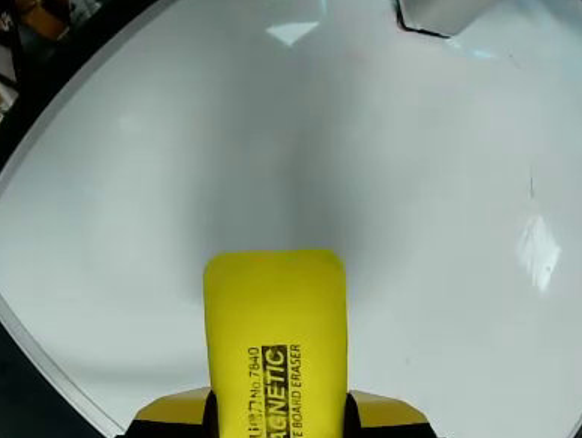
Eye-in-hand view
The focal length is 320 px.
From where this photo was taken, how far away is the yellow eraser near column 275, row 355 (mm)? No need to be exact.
roughly 96 millimetres

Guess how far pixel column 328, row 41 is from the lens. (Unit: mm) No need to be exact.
roughly 198 millimetres

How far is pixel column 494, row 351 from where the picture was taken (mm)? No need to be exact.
roughly 183 millimetres

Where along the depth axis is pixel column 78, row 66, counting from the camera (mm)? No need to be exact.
roughly 182 millimetres

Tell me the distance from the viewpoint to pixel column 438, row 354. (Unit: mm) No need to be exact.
roughly 179 millimetres

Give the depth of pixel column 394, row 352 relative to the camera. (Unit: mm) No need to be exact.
roughly 177 millimetres

